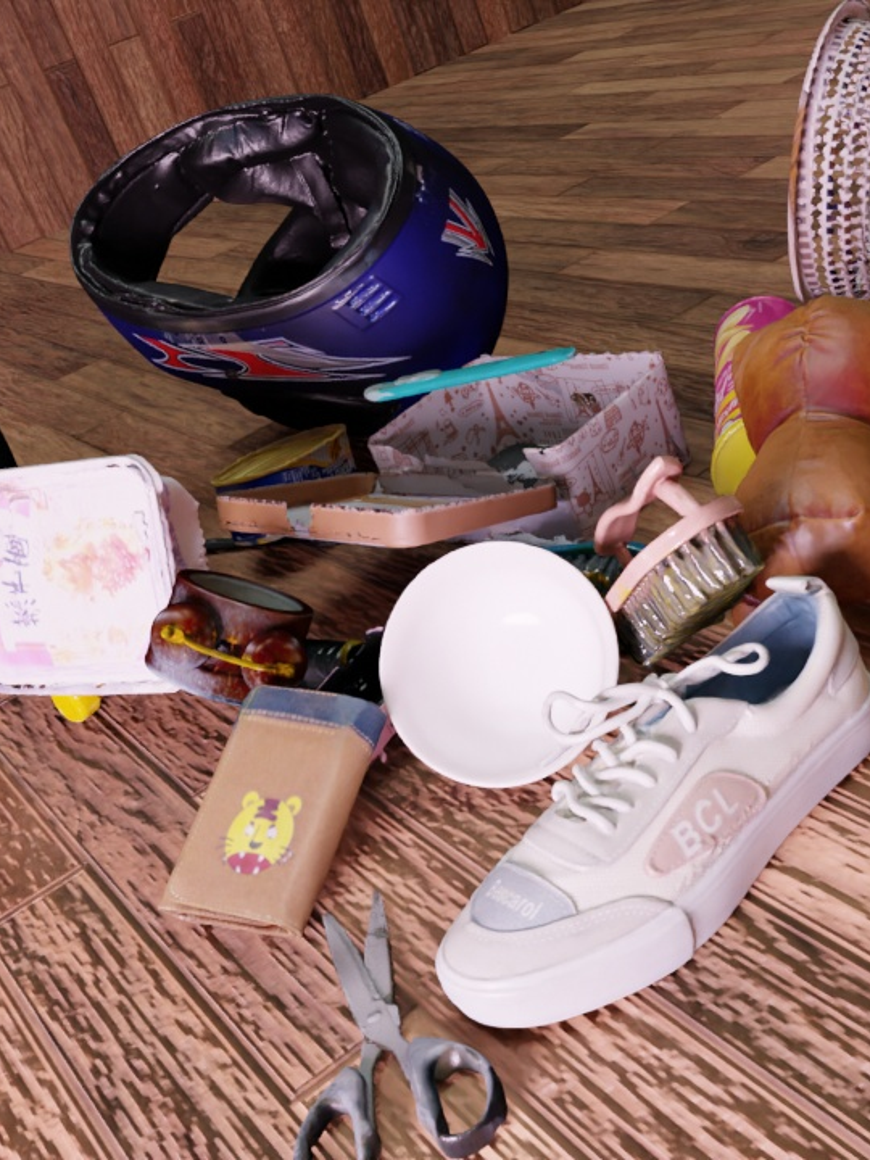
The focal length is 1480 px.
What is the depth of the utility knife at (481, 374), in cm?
97.3
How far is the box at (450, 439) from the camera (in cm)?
93.1
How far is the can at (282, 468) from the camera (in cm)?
106.0
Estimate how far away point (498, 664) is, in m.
0.703
